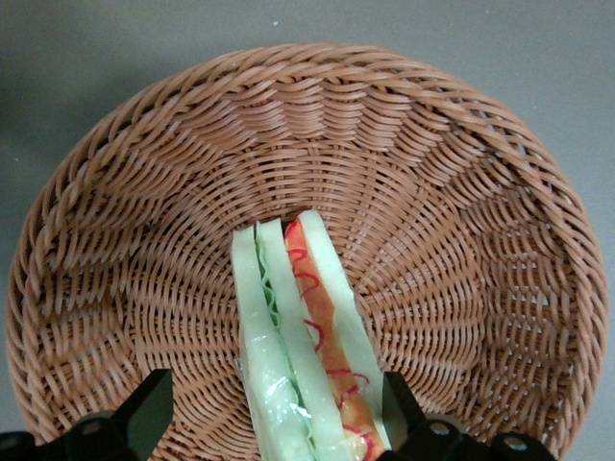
<question>How far away from the viewer does the sandwich @ (298, 336) sit? Tell me briefly.</question>
<answer>155 millimetres or so.</answer>
<question>Guess how far the spot at (61, 352) is from the lens. Tell me briefly.</question>
<answer>Roughly 192 millimetres from the viewpoint.</answer>
<question>So how far away from us is the spot at (365, 34) in this picture? Answer in a sentence.</question>
<answer>Its depth is about 204 millimetres.</answer>
<question>How much distance separates the camera from the spot at (438, 64)? Answer in a sentence.</question>
<answer>The camera is 208 millimetres from the spot at (438, 64).</answer>
<question>distance from camera to the spot at (511, 40)? Tell me briefly.</question>
<answer>About 207 millimetres.</answer>
<question>Give the depth of the spot at (423, 308) relative to the camera. Answer in a sentence.</question>
<answer>Its depth is about 219 millimetres.</answer>
<question>How far back from the lens is the spot at (308, 118)? Answer in a sentence.</question>
<answer>The depth is 185 millimetres.</answer>
<question>dist the sandwich @ (298, 336) to the spot at (365, 34)? Answer in a sentence.</question>
<answer>It's about 164 millimetres.</answer>
